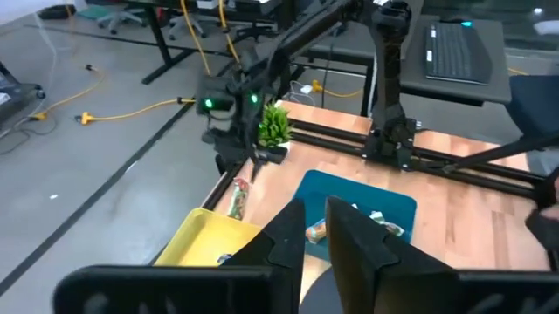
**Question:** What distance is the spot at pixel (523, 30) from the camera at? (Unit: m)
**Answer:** 2.68 meters

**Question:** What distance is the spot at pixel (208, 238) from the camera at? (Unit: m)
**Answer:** 0.65 meters

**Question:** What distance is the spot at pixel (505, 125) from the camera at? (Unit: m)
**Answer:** 2.02 meters

